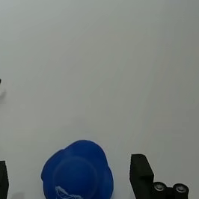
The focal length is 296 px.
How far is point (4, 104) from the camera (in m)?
0.245
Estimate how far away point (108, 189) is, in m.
0.182
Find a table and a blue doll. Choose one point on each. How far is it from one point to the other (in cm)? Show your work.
Table: at (158, 25), depth ≈ 32.8 cm
Blue doll: at (76, 177), depth ≈ 16.4 cm
Offset across the image ≈ 15.9 cm
Depth offset = 32.8 - 16.4 = 16.4 cm
Total distance = sqrt(offset across the image^2 + depth offset^2) = sqrt(15.9^2 + 16.4^2) = 22.8 cm
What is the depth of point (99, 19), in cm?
32.8
